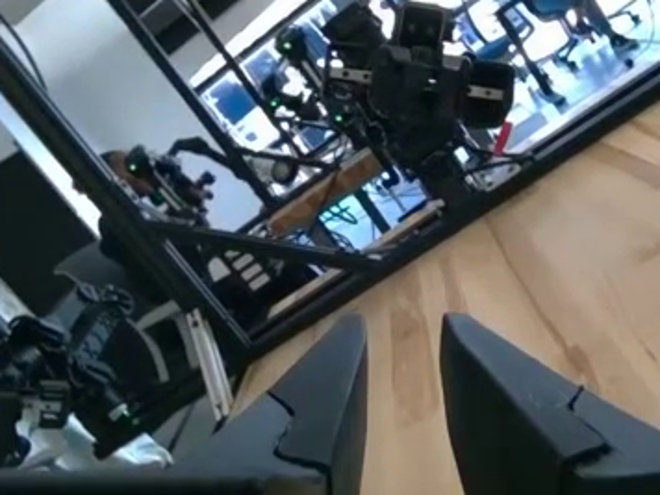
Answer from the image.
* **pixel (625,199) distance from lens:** 52.0 centimetres
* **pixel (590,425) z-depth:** 6.5 centimetres
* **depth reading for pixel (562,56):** 353.1 centimetres
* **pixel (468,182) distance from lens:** 72.3 centimetres
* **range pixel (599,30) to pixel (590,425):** 395.6 centimetres
